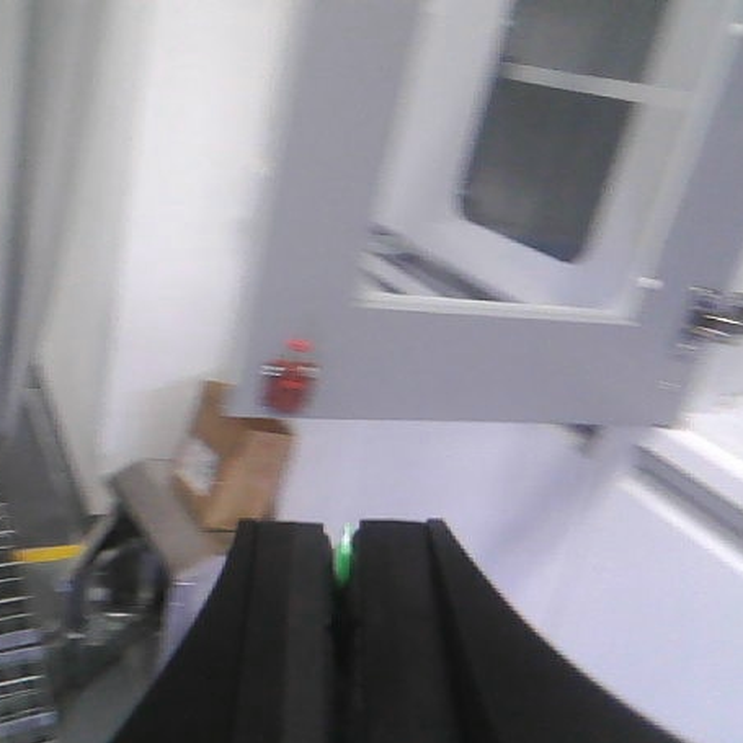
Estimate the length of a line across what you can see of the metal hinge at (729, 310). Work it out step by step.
Real size: about 4.6 cm
Edges: (729, 293), (729, 343)
Apparent size = 343 - 293 = 50 px
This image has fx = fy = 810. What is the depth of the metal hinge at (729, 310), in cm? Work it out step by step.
Depth = focal length * real size / apparent size = 810 * 4.6 / 50 = 74.5 cm
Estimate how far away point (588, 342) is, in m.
0.675
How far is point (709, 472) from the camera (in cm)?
69.5
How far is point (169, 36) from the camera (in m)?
1.462
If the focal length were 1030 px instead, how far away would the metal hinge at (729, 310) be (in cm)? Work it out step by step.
Depth = focal length * real size / apparent size = 1030 * 4.6 / 50 = 94.8 cm
